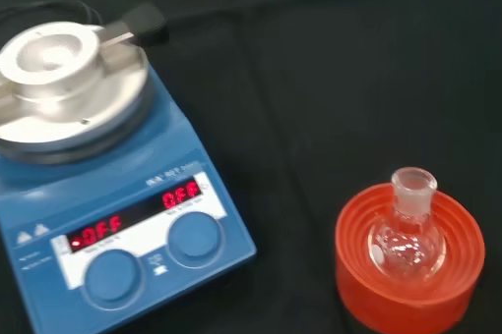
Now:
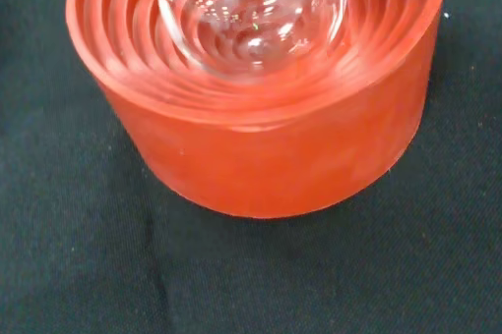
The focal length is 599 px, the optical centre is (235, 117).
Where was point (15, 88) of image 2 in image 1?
[279, 263]
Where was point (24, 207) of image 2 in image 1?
[295, 322]
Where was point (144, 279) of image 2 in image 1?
out of view
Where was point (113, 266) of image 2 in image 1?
out of view
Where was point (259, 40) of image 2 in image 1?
[411, 269]
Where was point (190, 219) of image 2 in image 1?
out of view
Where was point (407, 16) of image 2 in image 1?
[470, 270]
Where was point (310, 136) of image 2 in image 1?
[436, 312]
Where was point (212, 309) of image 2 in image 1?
out of view
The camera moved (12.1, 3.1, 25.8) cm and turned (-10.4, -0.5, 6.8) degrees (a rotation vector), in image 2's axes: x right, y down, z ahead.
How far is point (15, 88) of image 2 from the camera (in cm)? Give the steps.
Match in image 1: (279, 263)
Lens distortion: small
Without the rotation = (279, 263) rotated by (10.4, 0.5, -6.8) degrees = (293, 146)
Disparity in x = 293 - 15 = 278 px
Pixels from centre = 293 - 235 = 58 px
Depth = (focal length * move right - pixels from centre * move ahead) / disparity = (599 * 12.1 - 58 * 25.8) / 278 = (7247.9 - 1496.4) / 278 = 5751.5 / 278 = 20.7 cm
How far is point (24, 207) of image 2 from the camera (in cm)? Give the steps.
Match in image 1: (295, 322)
Lens distortion: small
Without the rotation = (295, 322) rotated by (10.4, 0.5, -6.8) degrees = (314, 198)
Disparity in x = 314 - 24 = 290 px
Pixels from centre = 314 - 235 = 79 px
Depth = (focal length * move right - pixels from centre * move ahead) / disparity = (599 * 12.1 - 79 * 25.8) / 290 = (7247.9 - 2038.2) / 290 = 5209.7 / 290 = 18.0 cm
